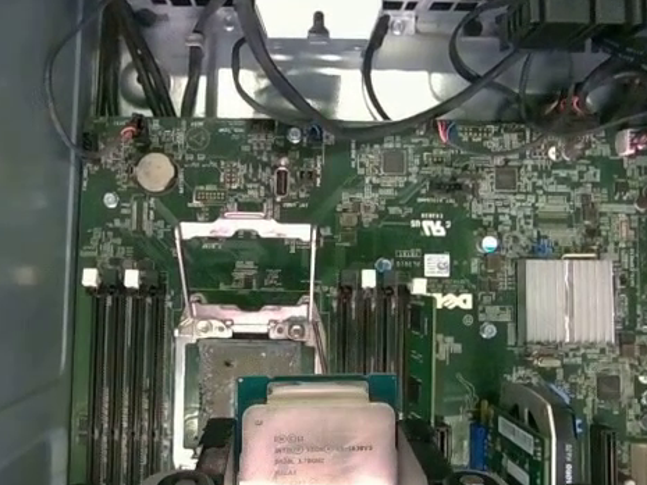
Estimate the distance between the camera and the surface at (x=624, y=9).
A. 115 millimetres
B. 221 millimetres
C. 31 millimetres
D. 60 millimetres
B. 221 millimetres
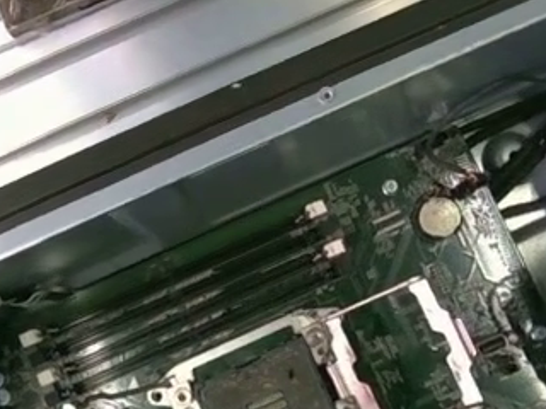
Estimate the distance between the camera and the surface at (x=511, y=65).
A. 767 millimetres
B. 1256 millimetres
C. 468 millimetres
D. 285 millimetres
D. 285 millimetres
